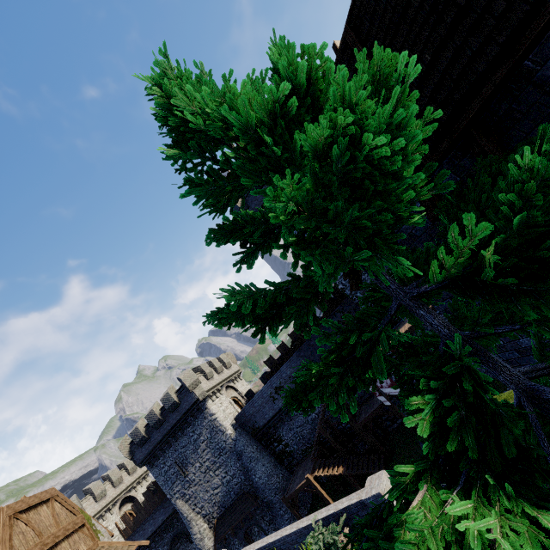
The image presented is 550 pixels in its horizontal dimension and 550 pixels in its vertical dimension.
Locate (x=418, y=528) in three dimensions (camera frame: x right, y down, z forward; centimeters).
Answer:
(96, 170, 184)

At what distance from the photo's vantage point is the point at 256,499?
2506 cm

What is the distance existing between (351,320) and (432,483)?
1.46m

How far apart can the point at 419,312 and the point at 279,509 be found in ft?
97.2

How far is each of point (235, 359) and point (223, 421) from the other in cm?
1084

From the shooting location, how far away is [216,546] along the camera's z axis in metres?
25.7

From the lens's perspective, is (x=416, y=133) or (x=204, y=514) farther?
(x=204, y=514)

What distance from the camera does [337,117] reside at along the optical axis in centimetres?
148

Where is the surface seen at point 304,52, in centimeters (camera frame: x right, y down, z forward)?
(25, -185, 229)

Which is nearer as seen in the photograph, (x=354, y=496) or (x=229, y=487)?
(x=354, y=496)

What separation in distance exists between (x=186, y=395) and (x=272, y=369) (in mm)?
9128

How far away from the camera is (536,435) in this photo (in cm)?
235

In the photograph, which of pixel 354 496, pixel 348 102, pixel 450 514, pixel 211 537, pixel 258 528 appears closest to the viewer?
pixel 348 102

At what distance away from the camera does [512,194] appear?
1.71 metres

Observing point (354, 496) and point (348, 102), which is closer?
point (348, 102)

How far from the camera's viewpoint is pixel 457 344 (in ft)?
7.48

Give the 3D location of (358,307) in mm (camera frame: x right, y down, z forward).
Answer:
(7203, 2770, 23641)

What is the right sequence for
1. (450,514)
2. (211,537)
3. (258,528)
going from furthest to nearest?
(258,528)
(211,537)
(450,514)

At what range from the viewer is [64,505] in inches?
464

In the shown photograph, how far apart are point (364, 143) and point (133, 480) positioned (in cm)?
4859

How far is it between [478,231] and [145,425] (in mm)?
34363

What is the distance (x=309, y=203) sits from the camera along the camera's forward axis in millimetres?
1628

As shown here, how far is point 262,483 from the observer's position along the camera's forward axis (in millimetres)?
24922
